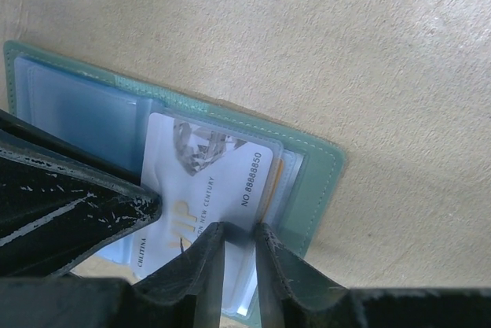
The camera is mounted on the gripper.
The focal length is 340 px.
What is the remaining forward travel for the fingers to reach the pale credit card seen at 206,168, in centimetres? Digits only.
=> 1.8
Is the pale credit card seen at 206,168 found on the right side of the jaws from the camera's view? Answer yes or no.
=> No.
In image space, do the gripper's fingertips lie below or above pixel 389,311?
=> Above.
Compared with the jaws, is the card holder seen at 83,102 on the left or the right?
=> left
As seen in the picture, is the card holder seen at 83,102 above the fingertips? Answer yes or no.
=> Yes.
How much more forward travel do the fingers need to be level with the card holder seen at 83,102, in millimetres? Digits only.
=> 46
